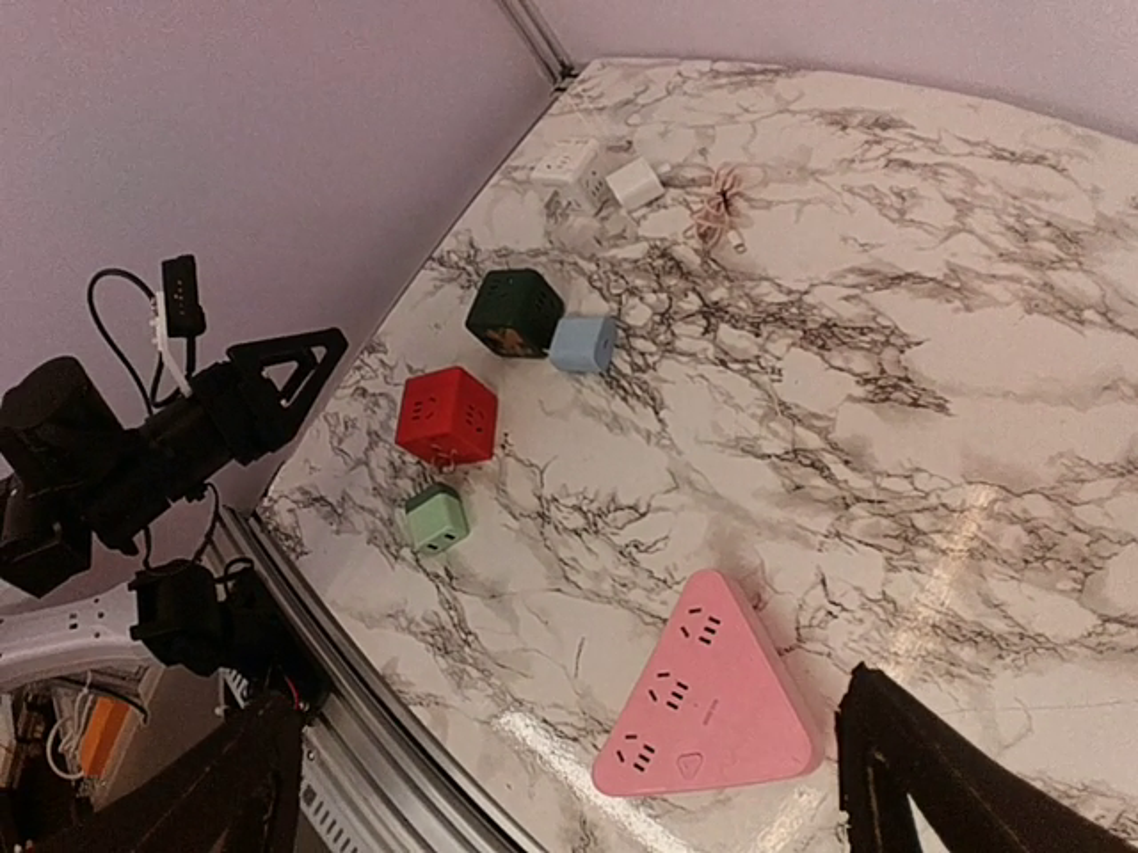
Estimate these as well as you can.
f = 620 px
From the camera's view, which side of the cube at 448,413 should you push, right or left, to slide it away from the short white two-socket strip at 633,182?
Right

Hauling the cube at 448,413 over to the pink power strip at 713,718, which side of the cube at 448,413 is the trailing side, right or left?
Left

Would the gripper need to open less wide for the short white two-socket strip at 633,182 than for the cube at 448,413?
Yes

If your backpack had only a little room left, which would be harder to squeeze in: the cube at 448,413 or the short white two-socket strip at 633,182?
The cube

